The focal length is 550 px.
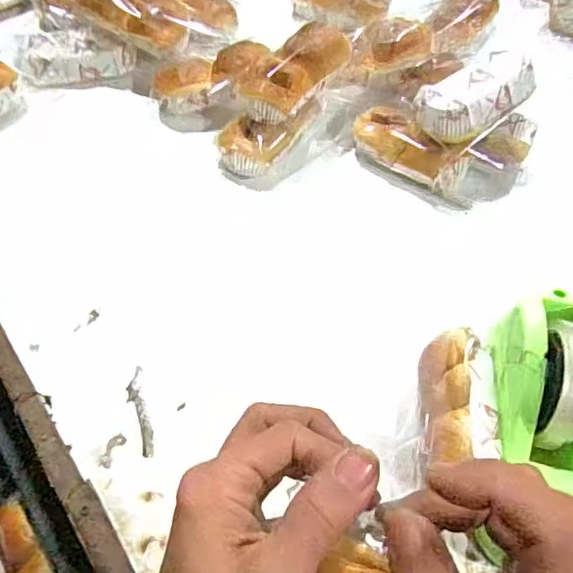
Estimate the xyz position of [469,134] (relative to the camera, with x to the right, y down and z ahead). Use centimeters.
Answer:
(19.6, -16.2, 58.3)

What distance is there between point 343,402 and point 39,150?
18.52 inches

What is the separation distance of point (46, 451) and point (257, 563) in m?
0.305

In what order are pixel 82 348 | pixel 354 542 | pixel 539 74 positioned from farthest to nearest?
pixel 539 74 → pixel 82 348 → pixel 354 542

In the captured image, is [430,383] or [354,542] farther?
[430,383]

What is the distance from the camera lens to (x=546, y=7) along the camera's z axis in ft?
2.806

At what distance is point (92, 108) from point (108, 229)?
0.200 metres

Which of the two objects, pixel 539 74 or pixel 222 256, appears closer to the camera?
pixel 222 256

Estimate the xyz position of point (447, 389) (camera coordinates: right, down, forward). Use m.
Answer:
(0.128, 0.082, 0.434)

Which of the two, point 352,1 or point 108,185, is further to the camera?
point 352,1

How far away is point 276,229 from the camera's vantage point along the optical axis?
1.989ft

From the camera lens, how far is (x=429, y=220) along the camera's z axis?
0.618 meters

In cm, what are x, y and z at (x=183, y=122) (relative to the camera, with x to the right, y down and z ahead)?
(-12.9, -20.5, 68.2)

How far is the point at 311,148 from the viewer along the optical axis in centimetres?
66.0

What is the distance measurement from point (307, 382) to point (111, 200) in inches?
12.15

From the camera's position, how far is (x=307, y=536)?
0.644 feet

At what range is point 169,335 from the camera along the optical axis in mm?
511

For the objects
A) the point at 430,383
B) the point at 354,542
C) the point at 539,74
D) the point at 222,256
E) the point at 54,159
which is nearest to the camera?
the point at 354,542

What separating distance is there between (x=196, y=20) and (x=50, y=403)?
1.728 feet

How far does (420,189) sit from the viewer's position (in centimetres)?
62.4

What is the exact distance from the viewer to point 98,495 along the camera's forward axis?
1.386ft

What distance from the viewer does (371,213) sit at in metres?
0.622

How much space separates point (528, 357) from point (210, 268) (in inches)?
12.28
